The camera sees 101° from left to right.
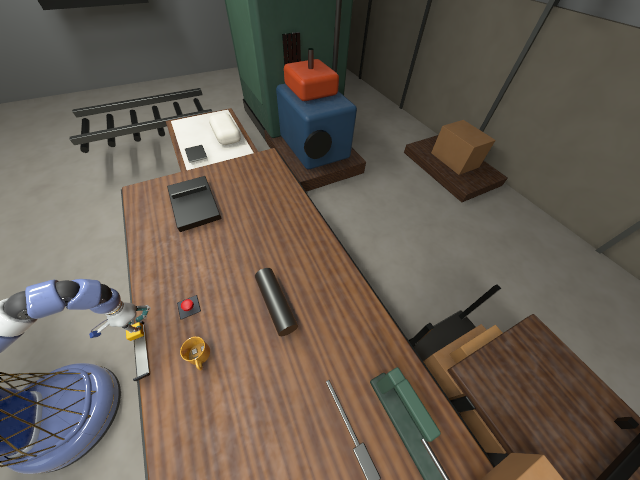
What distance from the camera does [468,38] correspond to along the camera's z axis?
312.8cm

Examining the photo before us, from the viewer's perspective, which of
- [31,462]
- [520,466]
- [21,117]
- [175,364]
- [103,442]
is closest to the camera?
[520,466]

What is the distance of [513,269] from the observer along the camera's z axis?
2548mm

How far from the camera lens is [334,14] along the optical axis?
8.989ft

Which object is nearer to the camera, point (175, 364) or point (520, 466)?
point (520, 466)

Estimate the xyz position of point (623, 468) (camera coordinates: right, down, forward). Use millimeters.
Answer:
(1116, 840, 964)

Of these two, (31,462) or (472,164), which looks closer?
(31,462)

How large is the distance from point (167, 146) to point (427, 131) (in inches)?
149.47

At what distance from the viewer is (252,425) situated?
104.4 centimetres

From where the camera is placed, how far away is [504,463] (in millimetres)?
968

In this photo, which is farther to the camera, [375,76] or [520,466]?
[375,76]

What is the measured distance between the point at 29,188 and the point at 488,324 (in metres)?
5.027

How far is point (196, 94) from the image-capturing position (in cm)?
334.1

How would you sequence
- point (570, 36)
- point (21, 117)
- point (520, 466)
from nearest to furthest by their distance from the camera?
1. point (520, 466)
2. point (570, 36)
3. point (21, 117)

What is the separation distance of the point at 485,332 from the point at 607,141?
2428 mm

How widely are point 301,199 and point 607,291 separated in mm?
2956

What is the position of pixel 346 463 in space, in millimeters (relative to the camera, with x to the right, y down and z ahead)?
(99, 836, 981)

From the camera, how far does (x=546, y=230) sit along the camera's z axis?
2868 mm

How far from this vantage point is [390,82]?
14.718 ft

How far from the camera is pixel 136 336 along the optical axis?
3.888 feet

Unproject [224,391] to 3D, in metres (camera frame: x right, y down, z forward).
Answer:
(-0.405, 0.642, 1.112)

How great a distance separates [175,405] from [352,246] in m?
1.934

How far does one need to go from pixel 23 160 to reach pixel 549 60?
609.8 cm
